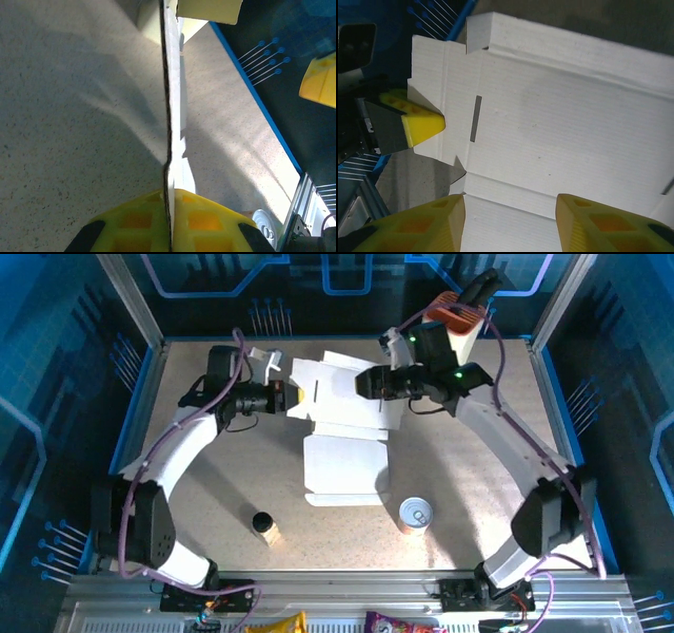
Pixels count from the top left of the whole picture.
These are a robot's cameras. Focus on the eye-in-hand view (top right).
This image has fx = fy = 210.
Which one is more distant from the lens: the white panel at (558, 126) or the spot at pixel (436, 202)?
the white panel at (558, 126)

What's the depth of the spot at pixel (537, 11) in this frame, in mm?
about 493 mm

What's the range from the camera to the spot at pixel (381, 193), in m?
about 0.611 m

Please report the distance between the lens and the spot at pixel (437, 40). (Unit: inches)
about 6.7 in

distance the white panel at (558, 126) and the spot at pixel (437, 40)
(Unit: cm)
about 12.7 cm

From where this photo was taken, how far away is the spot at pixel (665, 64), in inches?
about 5.8 in

